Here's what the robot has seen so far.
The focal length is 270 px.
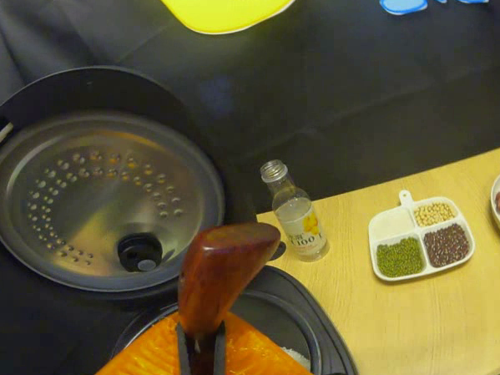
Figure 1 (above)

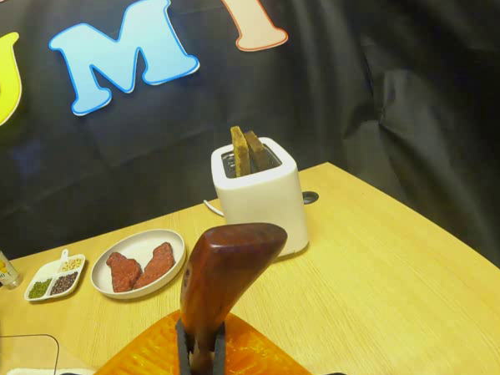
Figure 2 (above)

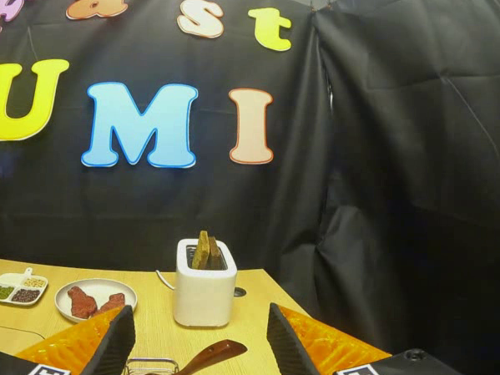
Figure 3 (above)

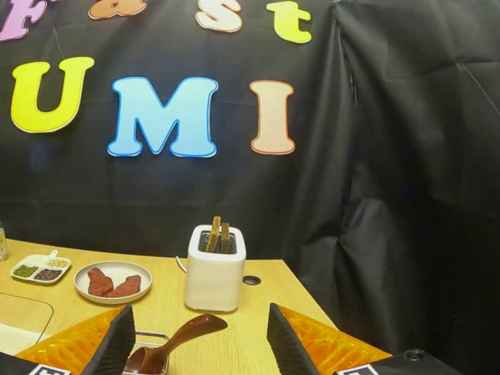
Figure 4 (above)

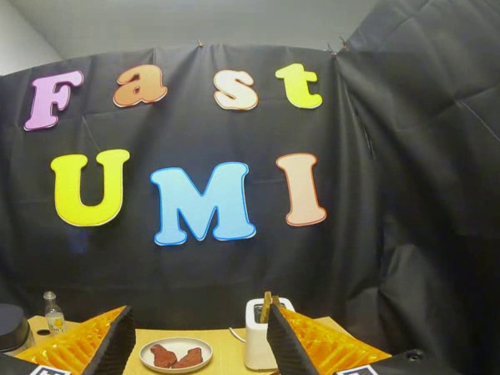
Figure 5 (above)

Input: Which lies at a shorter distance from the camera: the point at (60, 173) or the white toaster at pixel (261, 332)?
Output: The white toaster at pixel (261, 332).
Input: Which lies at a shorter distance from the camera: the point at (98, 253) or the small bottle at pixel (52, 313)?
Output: The small bottle at pixel (52, 313).
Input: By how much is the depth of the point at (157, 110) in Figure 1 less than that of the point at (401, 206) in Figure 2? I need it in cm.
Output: 30.2 cm.
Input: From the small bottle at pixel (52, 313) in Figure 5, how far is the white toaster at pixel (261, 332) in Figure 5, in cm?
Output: 63.4 cm.
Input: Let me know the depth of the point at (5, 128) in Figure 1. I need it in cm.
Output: 10.4 cm.
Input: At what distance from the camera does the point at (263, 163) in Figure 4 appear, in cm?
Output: 91.6 cm.
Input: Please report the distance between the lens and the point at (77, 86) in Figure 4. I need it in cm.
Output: 71.7 cm.
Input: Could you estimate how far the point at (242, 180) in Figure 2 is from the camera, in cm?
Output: 35.2 cm.
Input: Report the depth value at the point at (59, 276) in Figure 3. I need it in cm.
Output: 58.0 cm.
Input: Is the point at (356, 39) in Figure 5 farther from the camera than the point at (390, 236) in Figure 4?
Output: Yes.
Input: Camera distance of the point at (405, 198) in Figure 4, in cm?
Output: 73.4 cm.
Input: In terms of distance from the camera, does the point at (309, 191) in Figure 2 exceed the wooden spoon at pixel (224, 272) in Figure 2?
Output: Yes.
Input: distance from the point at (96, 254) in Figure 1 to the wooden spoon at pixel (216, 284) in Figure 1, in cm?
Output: 16.6 cm.
